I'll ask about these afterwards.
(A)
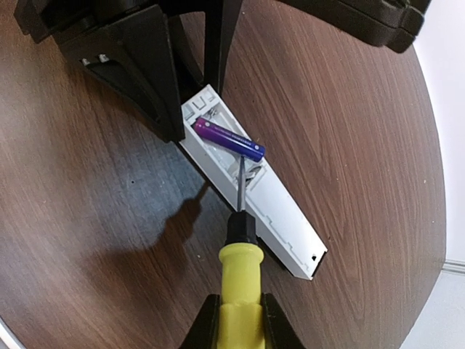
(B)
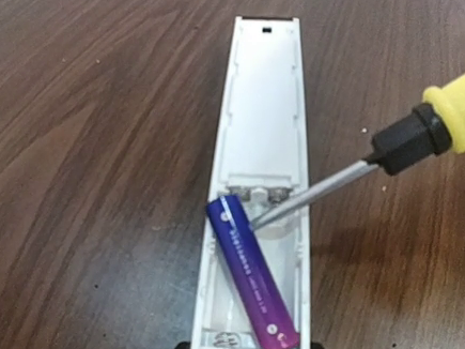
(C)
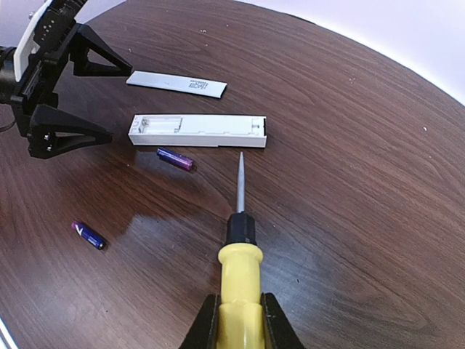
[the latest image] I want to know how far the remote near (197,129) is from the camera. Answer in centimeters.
Roughly 25.2 cm.
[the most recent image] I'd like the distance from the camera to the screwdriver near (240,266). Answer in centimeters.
Roughly 9.1 cm.
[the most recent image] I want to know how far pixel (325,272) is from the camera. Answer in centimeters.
Roughly 20.0 cm.
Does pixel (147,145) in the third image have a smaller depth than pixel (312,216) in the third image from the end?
No.
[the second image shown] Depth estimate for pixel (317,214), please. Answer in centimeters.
Roughly 12.9 cm.
